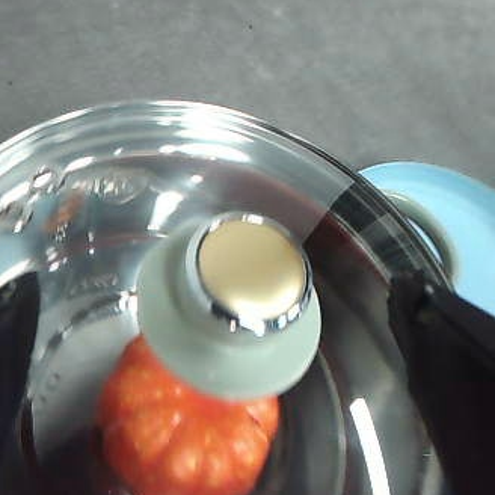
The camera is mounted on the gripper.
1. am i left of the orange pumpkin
No
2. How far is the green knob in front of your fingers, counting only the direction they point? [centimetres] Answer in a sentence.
For the fingertips to be even with the green knob, the arm must advance 8.2cm.
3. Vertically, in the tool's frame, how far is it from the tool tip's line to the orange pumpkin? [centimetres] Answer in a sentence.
Measured in the wrist cam image, the orange pumpkin's vertical distance from the end effector's aim line is 12.6cm down.
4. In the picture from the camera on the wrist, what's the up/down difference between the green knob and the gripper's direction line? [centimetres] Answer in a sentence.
In the eye-in-hand camera, the up/down gap between the gripper's aim and the green knob is 5.2cm down.
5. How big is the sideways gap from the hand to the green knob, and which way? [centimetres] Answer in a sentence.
Seen from the wrist camera, the green knob is offset from the fingertips by 0.9cm right.
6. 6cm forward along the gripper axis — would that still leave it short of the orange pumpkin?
Yes
